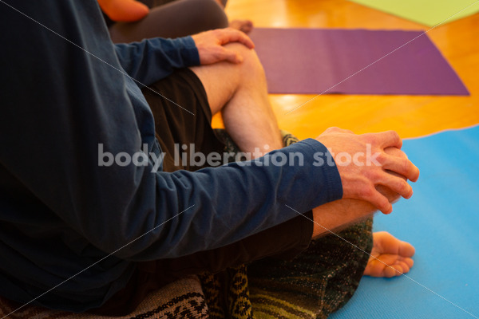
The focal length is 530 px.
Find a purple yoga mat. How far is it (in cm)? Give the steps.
Position in the image: (352, 57)
Opposite edges: (258, 53), (456, 74)
Size in the image = sqrt((456 - 258)^2 + (74 - 53)^2) = 199 px
True size ≈ 85.0 cm
Distance from the camera = focal length * true size / size in the image = 530 * 85.0 / 199 = 226.4 cm
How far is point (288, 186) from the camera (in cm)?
102.4
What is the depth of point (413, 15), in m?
2.73
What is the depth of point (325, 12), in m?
2.79
